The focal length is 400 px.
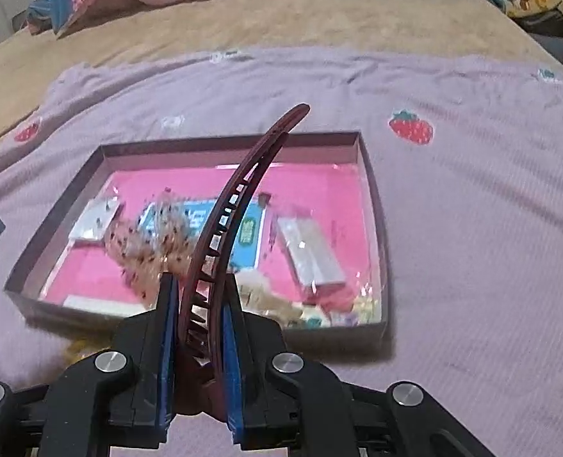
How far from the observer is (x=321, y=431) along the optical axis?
0.201 feet

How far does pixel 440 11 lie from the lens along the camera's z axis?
82.4cm

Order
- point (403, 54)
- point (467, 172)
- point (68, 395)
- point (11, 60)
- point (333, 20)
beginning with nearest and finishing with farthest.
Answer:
point (68, 395)
point (467, 172)
point (403, 54)
point (333, 20)
point (11, 60)

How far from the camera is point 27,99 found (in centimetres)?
69.2

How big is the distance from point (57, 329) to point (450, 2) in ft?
3.725

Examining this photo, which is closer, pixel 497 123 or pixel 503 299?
pixel 503 299

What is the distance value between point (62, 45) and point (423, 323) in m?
1.269

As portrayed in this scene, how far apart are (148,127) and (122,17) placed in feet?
3.001

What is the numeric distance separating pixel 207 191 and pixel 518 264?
0.316 meters

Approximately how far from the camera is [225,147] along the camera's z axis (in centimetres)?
42.3

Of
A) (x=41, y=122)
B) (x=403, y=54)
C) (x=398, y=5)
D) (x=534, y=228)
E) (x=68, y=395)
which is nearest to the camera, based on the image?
(x=68, y=395)

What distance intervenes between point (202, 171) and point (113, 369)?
0.378 meters

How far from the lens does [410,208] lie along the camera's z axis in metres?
0.362

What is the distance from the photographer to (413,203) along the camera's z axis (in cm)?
36.5

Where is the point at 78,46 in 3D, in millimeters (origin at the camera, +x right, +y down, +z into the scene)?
(-583, -538, 958)

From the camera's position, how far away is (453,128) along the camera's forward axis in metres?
0.444

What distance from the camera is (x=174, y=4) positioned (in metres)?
1.129

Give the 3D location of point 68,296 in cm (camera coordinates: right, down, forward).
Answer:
(-18.8, 6.6, 31.4)

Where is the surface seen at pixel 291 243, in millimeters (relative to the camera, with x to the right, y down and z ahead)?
(8, 12, 319)

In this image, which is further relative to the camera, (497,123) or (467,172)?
(497,123)

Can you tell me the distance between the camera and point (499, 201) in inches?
13.84

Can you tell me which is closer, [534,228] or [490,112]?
[534,228]

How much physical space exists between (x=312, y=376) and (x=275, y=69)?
592 mm
